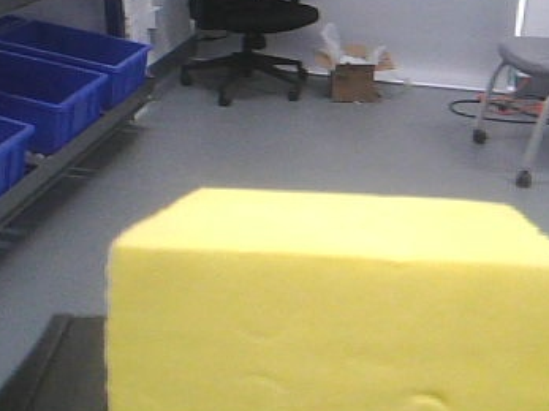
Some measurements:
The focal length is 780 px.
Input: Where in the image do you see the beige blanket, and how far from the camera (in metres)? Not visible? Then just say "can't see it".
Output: can't see it
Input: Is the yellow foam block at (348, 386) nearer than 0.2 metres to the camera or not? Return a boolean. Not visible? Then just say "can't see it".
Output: true
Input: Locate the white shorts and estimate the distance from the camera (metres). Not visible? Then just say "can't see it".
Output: can't see it
